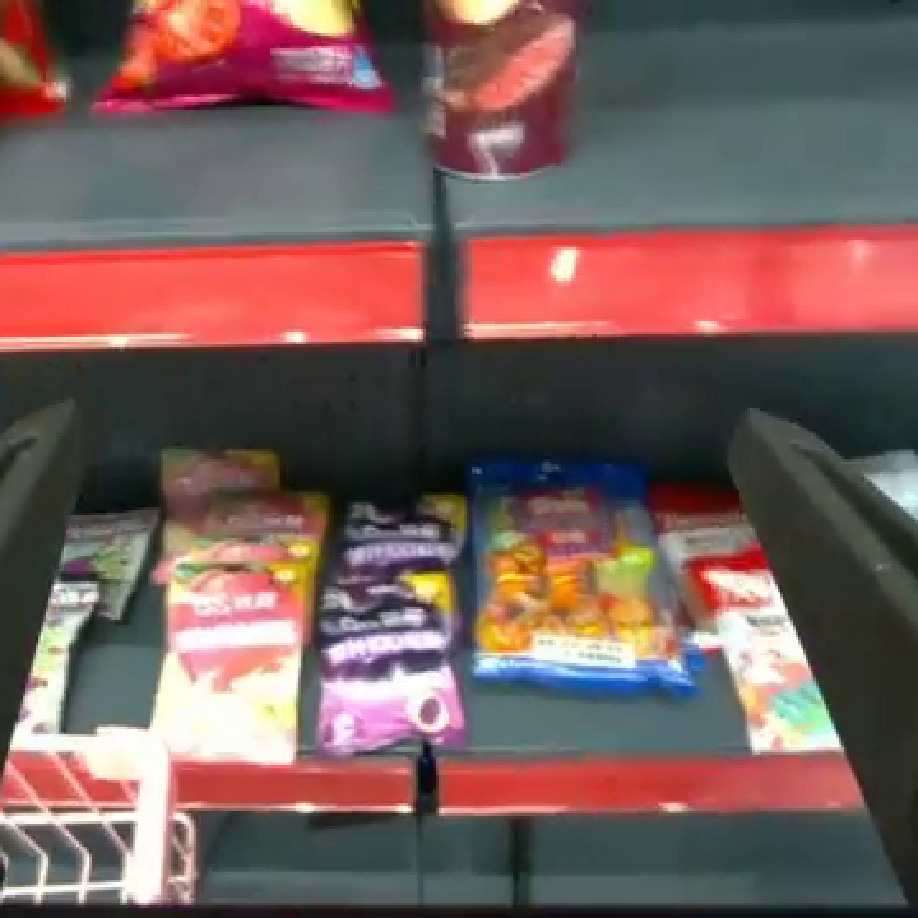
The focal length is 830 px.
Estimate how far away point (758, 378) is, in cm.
73.1
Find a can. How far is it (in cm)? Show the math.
Pixel: (501, 42)
Edge pixels: (427, 89), (572, 89)
Span in the image = 572 − 427 = 145 px
Real span ≈ 6.4 cm
Distance = focal length × real span / span in the image = 830 × 6.4 / 145 = 36.6 cm
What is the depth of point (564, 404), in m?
0.751
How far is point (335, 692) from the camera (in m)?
0.634
